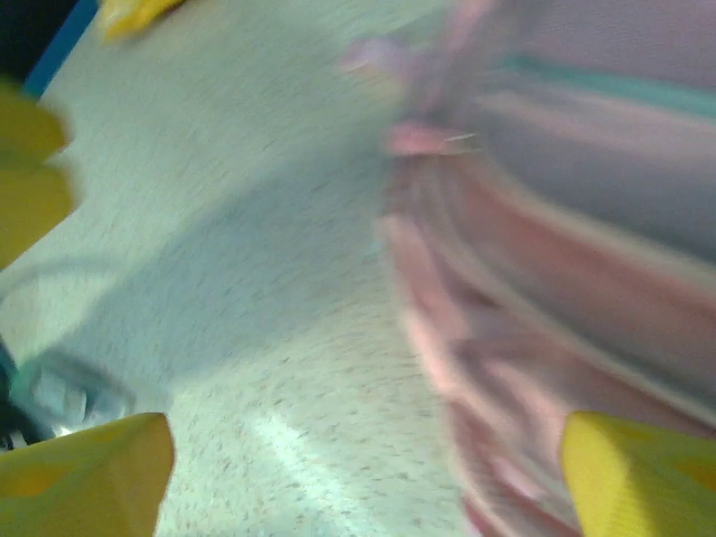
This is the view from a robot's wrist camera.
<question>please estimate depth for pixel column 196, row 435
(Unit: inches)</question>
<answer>12.1 in</answer>
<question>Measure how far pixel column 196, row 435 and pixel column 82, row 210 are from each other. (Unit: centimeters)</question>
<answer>25.4 cm</answer>
